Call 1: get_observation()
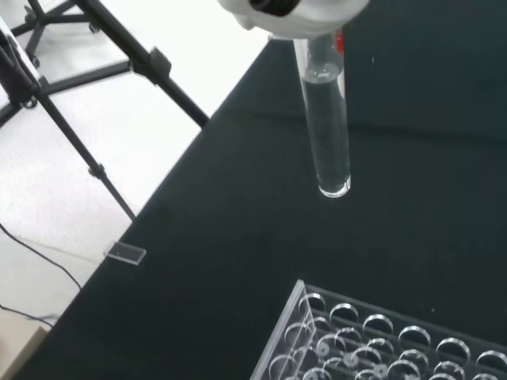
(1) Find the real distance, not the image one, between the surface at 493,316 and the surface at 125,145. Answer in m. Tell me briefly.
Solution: Roughly 1.505 m in a straight line.
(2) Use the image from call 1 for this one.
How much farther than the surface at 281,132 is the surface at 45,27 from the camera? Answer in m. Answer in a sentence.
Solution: That's about 1.617 m.
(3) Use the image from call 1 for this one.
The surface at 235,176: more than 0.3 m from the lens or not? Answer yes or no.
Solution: Yes.
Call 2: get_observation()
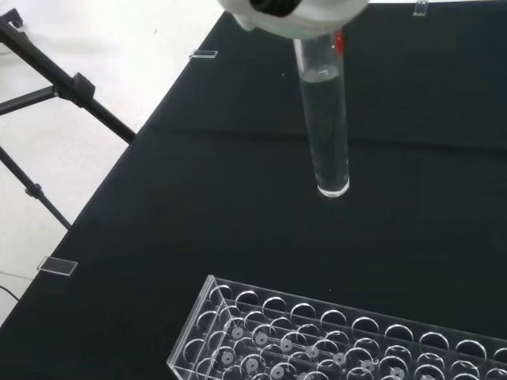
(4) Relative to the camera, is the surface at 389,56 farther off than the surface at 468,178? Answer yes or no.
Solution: Yes.
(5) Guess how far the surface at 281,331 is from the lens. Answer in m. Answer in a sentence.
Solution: It's roughly 0.441 m from the lens.
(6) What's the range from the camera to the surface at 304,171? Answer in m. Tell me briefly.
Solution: Maybe 0.587 m.
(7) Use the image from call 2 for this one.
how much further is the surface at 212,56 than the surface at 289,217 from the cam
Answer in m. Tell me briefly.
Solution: Roughly 0.275 m.
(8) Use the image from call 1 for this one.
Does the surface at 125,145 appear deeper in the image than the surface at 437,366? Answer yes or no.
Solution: Yes.
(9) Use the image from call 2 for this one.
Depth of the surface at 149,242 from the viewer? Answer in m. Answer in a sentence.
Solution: It's roughly 0.554 m from the lens.
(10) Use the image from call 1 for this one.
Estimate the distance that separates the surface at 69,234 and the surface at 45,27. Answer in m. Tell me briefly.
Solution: Around 1.199 m.
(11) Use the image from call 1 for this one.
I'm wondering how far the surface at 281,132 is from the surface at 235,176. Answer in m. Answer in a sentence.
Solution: I get 0.089 m.
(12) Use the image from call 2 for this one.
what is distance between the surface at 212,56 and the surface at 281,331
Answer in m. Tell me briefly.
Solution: Around 0.527 m.
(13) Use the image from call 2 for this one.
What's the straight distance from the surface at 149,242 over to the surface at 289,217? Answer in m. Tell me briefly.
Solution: Just about 0.163 m.
